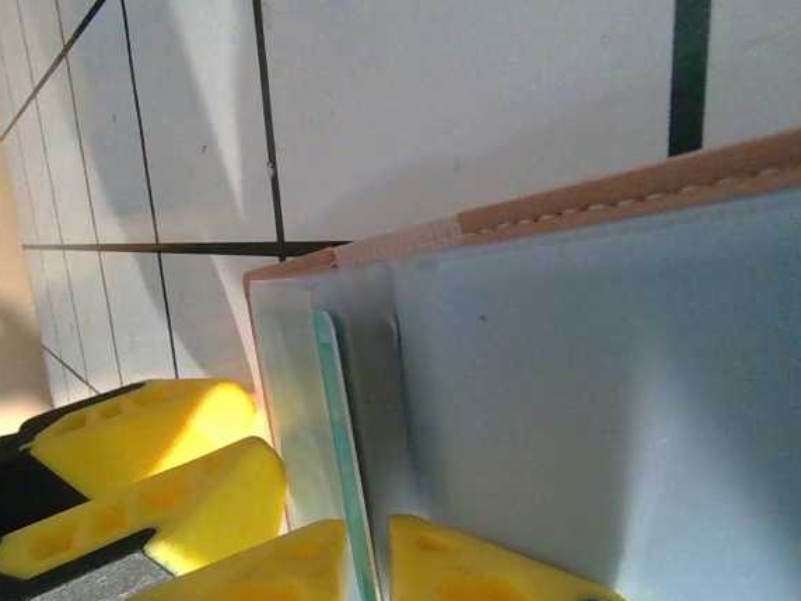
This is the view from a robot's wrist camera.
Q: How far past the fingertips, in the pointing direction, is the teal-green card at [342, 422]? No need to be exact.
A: 3 centimeters
